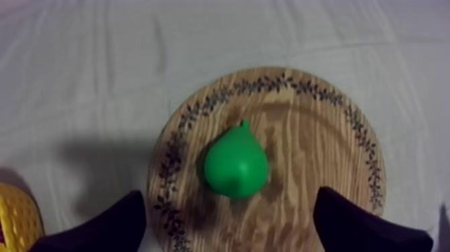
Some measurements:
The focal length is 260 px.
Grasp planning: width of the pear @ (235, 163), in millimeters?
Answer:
It's about 76mm across.
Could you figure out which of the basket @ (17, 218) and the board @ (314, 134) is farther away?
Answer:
the board
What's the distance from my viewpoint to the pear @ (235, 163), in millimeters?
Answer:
Depth: 290mm.
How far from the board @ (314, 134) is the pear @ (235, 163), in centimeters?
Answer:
The distance is about 12.9cm.
